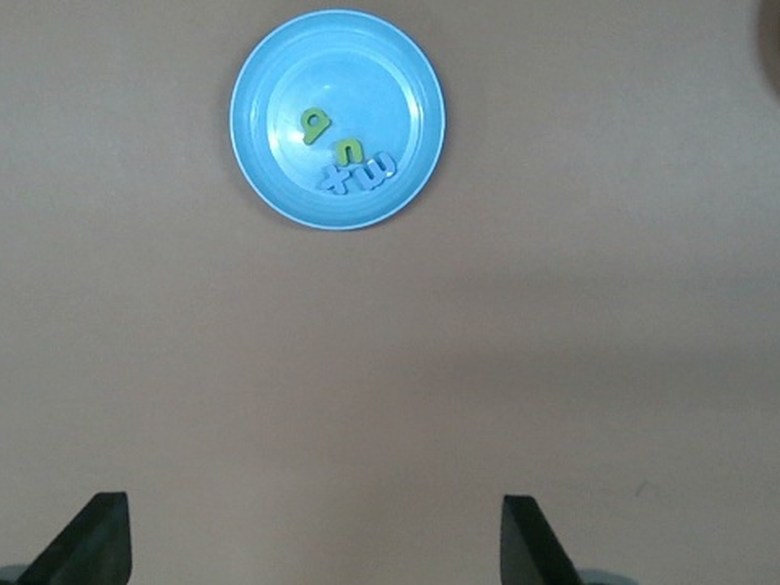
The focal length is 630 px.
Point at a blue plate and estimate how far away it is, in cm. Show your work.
Position in the image: (301, 75)
Edge pixels: (338, 10), (338, 229)
Size in pixels = 229 - 10 = 219 px
Actual size: about 20.0 cm
Depth = focal length * actual size / size in pixels = 630 * 20.0 / 219 = 57.5 cm
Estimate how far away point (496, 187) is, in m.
0.619
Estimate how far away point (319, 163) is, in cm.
60.4
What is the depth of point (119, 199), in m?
0.614
